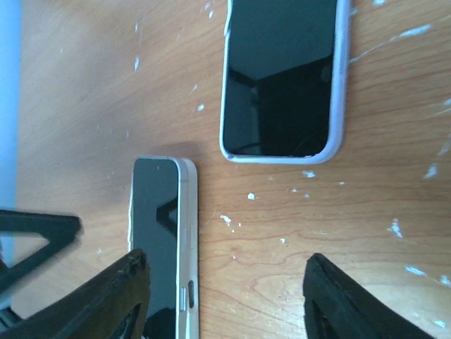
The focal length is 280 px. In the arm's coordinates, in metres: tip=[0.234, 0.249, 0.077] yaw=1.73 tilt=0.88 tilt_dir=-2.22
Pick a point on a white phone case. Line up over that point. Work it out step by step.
White phone case: at (334, 135)
Going straight down, the gripper lands at: (313, 238)
Gap right in the image: about 0.017 m
Gap up in the image: about 0.051 m
Image right, in the arm's axes = (cos(yaw), sin(yaw)) = (cos(1.73), sin(1.73)) = (-0.159, 0.987)
Image up, in the arm's axes = (-sin(yaw), cos(yaw)) = (-0.987, -0.159)
Move = gap right * image right + gap up * image up = 0.017 * (-0.159, 0.987) + 0.051 * (-0.987, -0.159) = (-0.053, 0.009) m
Goal = tip + move = (0.234, 0.249) + (-0.053, 0.009) = (0.181, 0.258) m
Length of the move = sqrt((-0.053)^2 + 0.009^2) = 0.054 m
Already lined up (within 0.02 m)? 0.054 >= 0.02, so no
